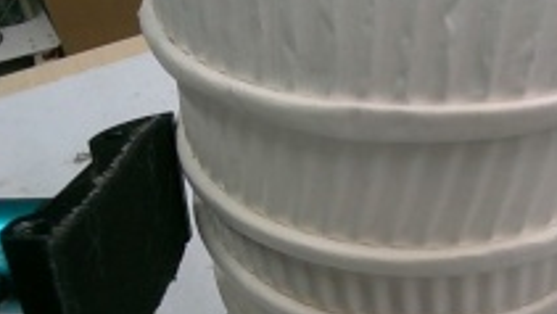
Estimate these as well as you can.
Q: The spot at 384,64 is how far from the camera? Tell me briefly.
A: Maybe 51 mm.
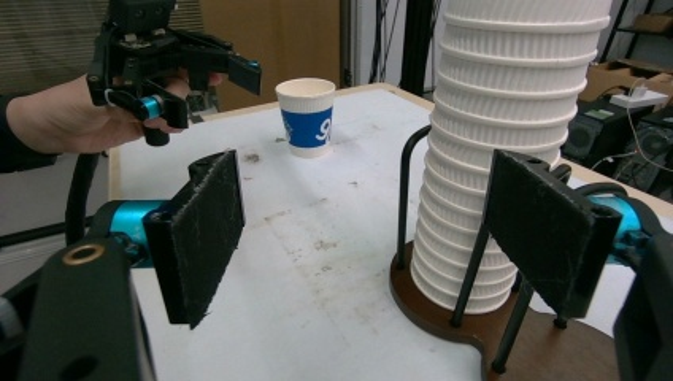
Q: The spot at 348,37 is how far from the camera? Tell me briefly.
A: Maybe 2042 mm.
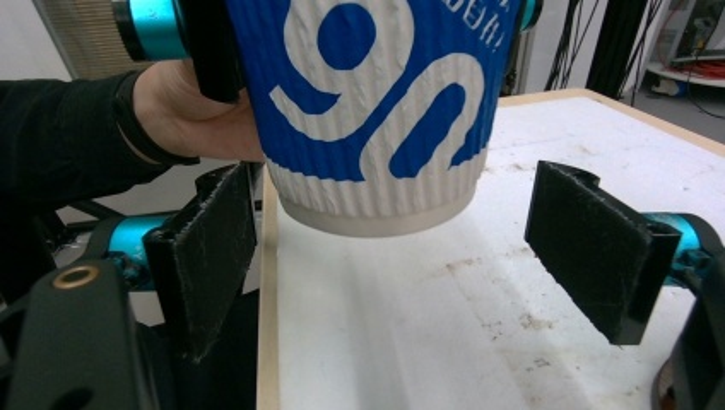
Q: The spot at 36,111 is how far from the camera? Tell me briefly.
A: Maybe 275 mm.
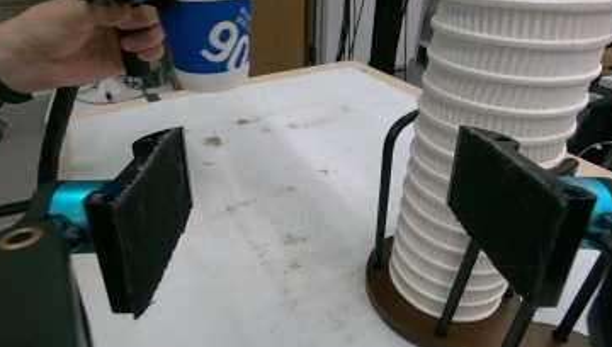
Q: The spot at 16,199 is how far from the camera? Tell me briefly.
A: Maybe 1560 mm.
